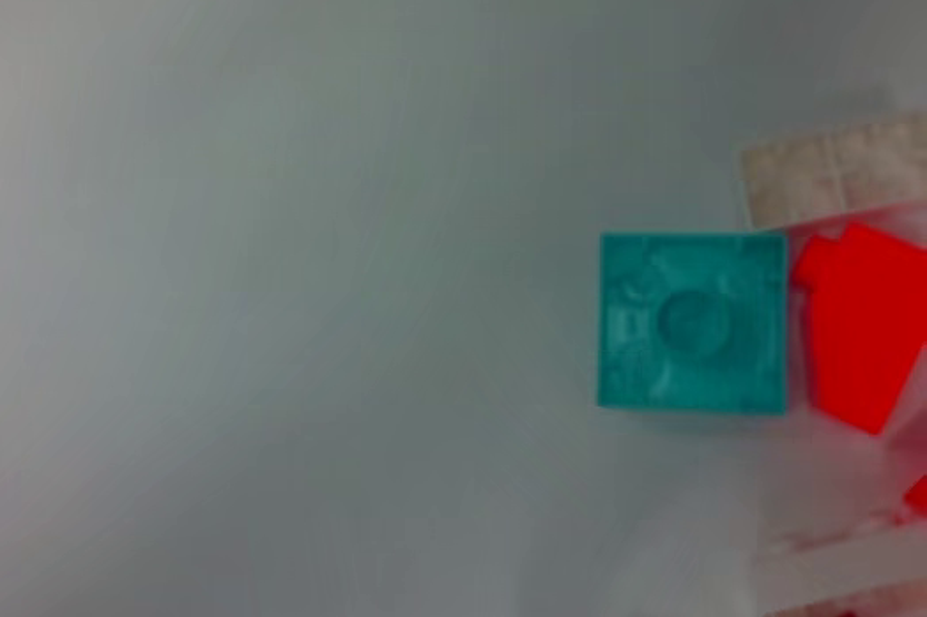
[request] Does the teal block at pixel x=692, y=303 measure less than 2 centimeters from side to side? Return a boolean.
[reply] False
